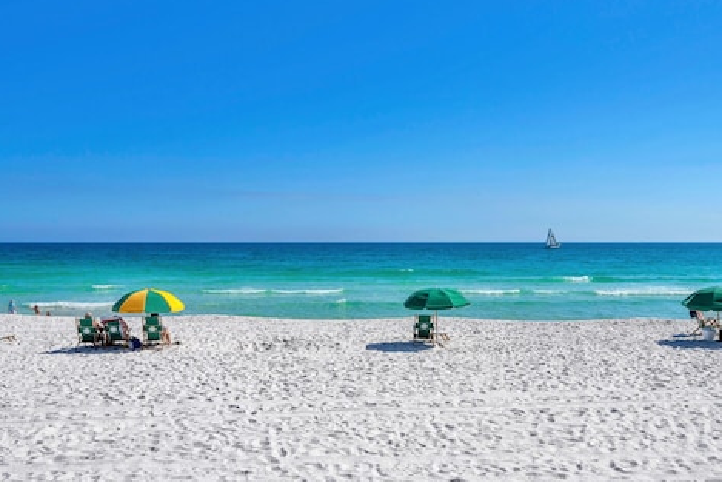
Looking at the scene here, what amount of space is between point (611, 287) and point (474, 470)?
108 ft

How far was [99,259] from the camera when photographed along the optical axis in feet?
240

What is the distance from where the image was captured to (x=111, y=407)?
8.09 meters

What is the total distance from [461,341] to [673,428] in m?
7.34

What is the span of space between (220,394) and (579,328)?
36.9 ft

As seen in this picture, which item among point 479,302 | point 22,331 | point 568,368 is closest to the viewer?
point 568,368

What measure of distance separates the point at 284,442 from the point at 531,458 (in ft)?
9.15

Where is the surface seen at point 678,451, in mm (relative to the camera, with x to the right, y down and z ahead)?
(3492, 2326, 5901)

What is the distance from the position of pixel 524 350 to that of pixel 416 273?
35.7 meters

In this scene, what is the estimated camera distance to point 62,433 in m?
7.00

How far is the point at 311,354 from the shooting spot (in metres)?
12.0

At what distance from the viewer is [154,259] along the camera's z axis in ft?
246

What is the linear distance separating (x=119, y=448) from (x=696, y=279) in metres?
46.2

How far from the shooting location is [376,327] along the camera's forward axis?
16766 mm

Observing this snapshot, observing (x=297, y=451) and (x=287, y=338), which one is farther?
(x=287, y=338)

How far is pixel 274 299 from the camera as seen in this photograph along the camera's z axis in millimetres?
29549

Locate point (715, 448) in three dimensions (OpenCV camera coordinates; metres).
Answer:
(3.95, 2.33, 5.95)

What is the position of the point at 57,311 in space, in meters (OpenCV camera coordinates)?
(-12.71, 2.98, 24.47)

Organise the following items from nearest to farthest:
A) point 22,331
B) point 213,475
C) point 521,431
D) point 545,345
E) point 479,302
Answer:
point 213,475 → point 521,431 → point 545,345 → point 22,331 → point 479,302

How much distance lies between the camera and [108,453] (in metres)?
6.32

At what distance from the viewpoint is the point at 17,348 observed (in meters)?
13.3

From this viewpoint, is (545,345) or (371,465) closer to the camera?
(371,465)

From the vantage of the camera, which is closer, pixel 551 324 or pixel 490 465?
pixel 490 465
